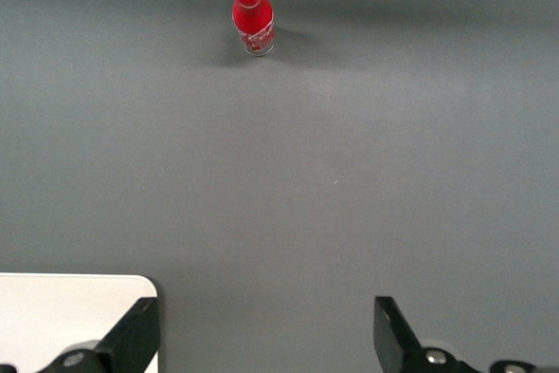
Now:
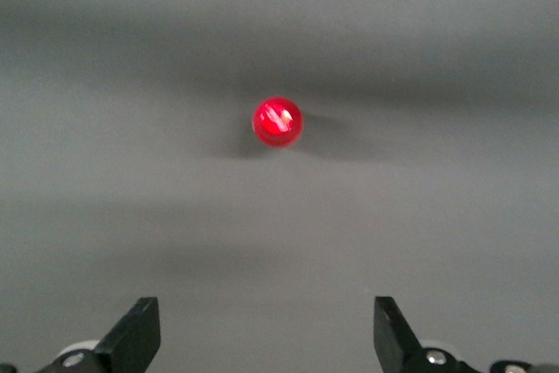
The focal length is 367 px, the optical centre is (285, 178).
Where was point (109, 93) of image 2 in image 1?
[114, 12]
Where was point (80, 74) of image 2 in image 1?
out of view
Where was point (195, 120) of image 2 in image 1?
[186, 34]
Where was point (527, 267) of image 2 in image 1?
[474, 160]
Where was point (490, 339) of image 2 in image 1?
[445, 226]
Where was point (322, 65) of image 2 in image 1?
out of view
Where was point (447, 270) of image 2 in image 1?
[405, 164]
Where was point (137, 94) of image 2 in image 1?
[138, 13]
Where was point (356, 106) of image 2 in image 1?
[322, 22]
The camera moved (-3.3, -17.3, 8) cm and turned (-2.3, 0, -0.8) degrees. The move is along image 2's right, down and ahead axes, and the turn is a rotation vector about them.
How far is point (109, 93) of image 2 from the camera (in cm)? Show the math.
Same point in image 1: (114, 12)
Lens distortion: small
Corrected for the turn = (114, 12) rotated by (2.3, 0, 0.8) degrees = (113, -9)
Shift in y = -9 − 93 = -102 px
Pixels from centre = -9 − 178 = -187 px
Depth = (focal length × move down − pixels from centre × move ahead) / shift = (367 × (-17.3) − (-187) × 8) / (-102) = (-6349.1 − (-1496)) / (-102) = -4853.1 / (-102) = 47.6 cm
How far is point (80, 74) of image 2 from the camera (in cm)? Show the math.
Same point in image 1: out of view, so can't triangulate
Depth ≈ 46.9 cm
